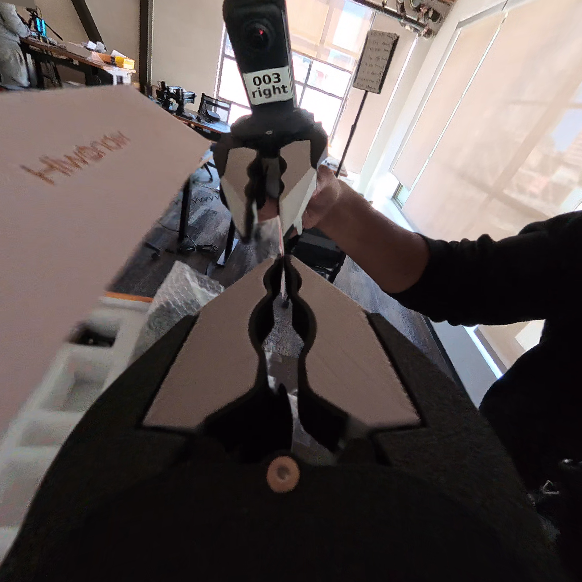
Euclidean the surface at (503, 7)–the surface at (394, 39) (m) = 2.382
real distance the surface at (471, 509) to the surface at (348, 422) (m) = 0.025
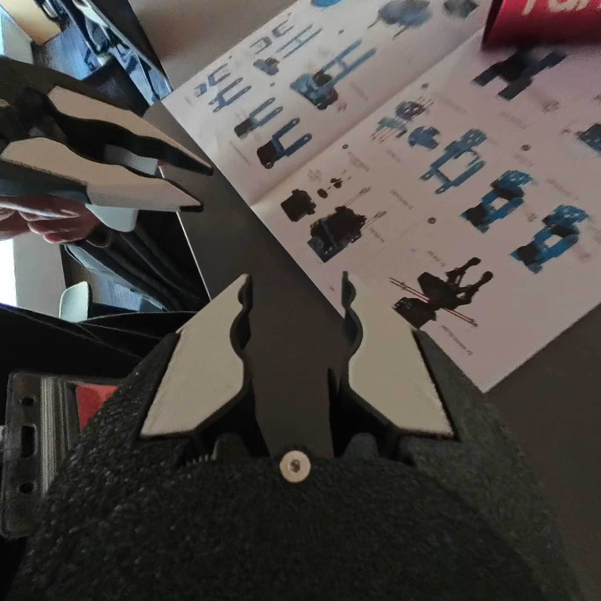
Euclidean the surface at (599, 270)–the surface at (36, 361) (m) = 0.381
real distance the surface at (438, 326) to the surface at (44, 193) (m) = 0.246
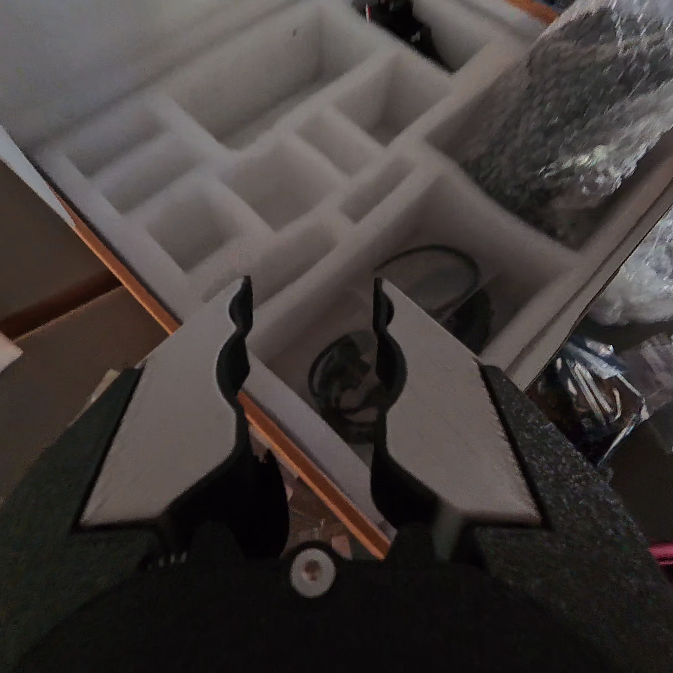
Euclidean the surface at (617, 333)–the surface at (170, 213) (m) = 0.308
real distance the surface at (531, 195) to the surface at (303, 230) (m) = 0.140
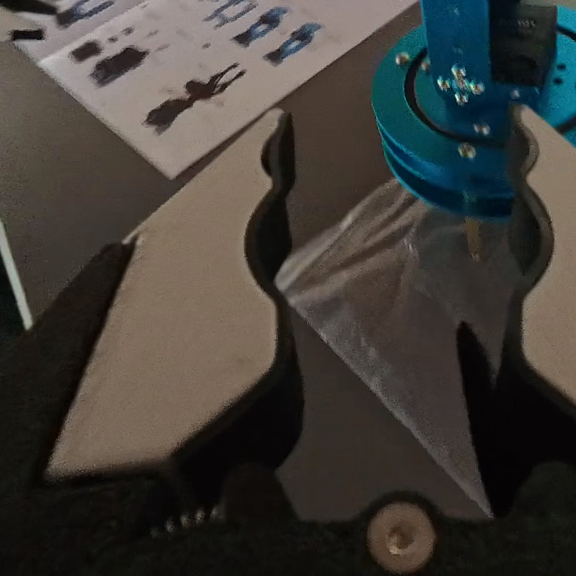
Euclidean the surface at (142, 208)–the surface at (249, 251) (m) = 0.288
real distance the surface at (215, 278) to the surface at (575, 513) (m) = 0.056
